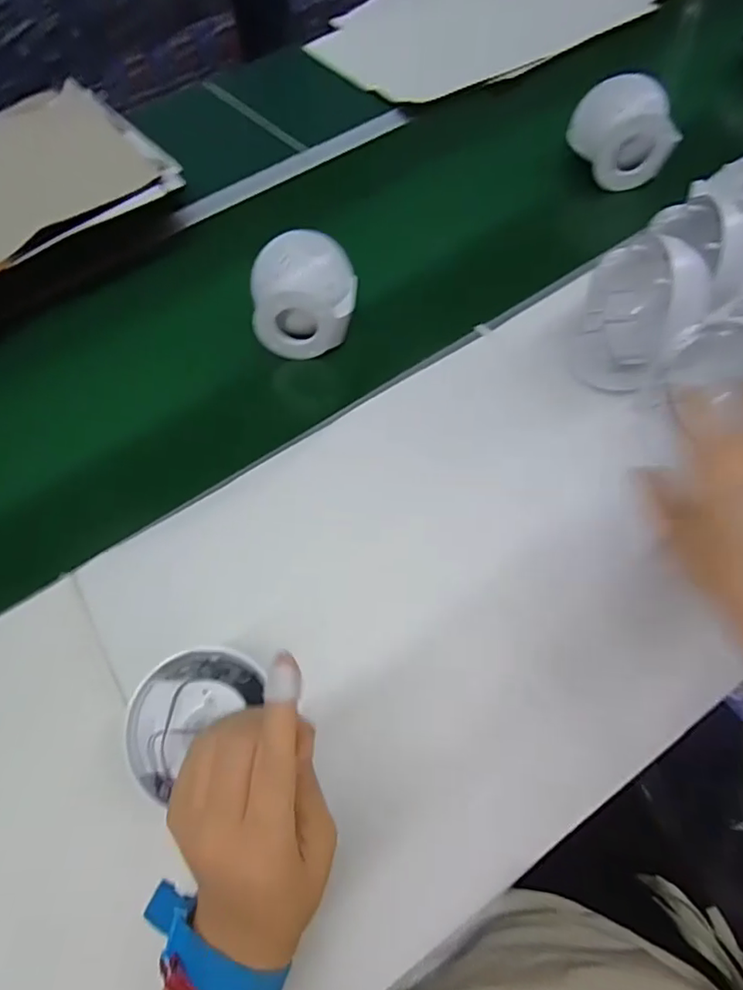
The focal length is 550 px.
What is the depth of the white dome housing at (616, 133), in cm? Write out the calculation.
Edge pixels: (576, 154), (666, 91)
Real size ≈ 13.8 cm
Size in pixels = √((666 - 576)² + (154 - 91)²) = 110 px
Distance from the camera = focal length × real size / size in pixels = 550 × 13.8 / 110 = 69.0 cm
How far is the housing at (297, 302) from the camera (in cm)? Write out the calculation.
Edge pixels: (304, 229), (304, 360)
Real size ≈ 14.0 cm
Size in pixels = 360 - 229 = 131 px
Distance from the camera = focal length × real size / size in pixels = 550 × 14.0 / 131 = 58.8 cm
